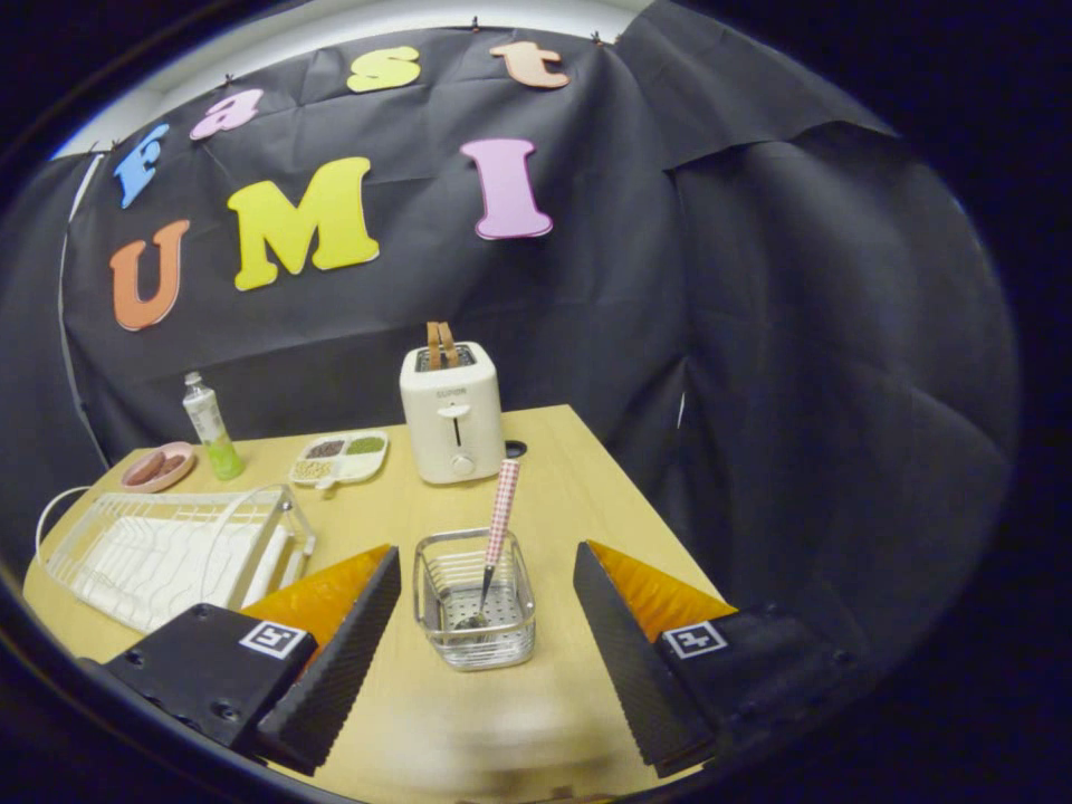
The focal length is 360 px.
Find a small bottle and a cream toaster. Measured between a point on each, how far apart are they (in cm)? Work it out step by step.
Small bottle: pixel (201, 405), depth ≈ 45.2 cm
Cream toaster: pixel (450, 394), depth ≈ 42.2 cm
Offset across the image ≈ 43.5 cm
Depth offset = 45.2 - 42.2 = 3.0 cm
Distance = √(offset across the image² + depth offset²) = √(43.5² + 3.0²) = 43.6 cm
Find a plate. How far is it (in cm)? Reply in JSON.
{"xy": [321, 453], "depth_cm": 55.8}
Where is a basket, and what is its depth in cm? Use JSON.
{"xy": [509, 629], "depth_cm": 17.8}
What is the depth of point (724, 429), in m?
0.671
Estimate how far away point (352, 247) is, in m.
0.624
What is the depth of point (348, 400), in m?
0.745
